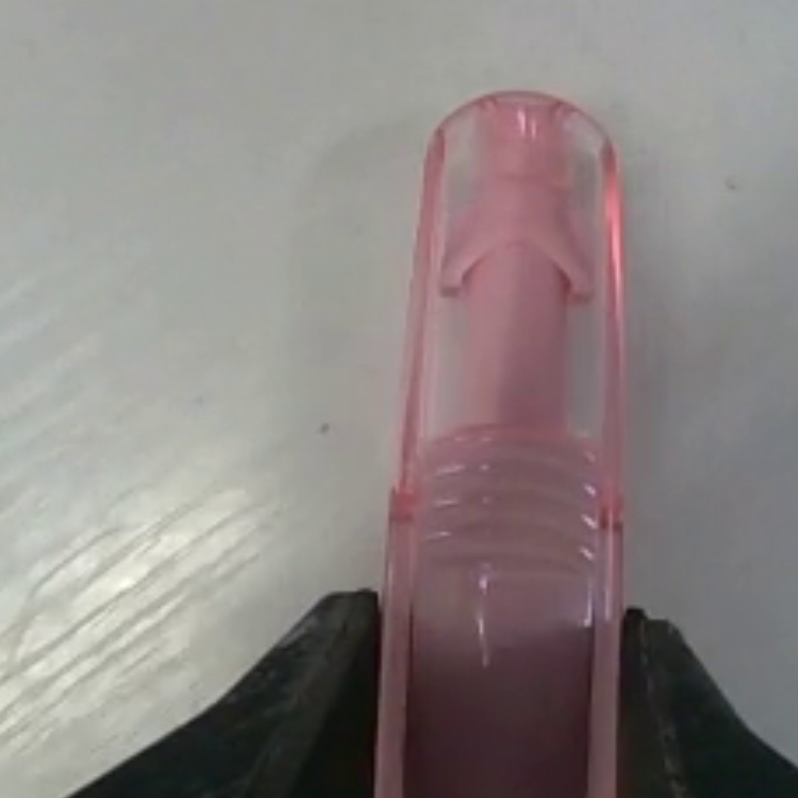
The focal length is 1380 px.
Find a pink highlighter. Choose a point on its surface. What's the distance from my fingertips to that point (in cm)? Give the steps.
Where the fingertips would meet: pixel (496, 646), depth: about 14.9 cm
Pink highlighter: pixel (502, 586), depth: about 14.6 cm
Forward = object depth - fingertip depth = 14.6 - 14.9 = -0.3 cm
Right of the fingertips: about 0.1 cm
Down from the fingertips: about -0.7 cm
Distance = sqrt(forward^2 + right^2 + down^2) = sqrt((-0.3)^2 + 0.1^2 + (-0.7)^2) = 0.8 cm
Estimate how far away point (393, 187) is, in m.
0.171
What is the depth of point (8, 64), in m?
0.166
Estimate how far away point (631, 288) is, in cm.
17.4
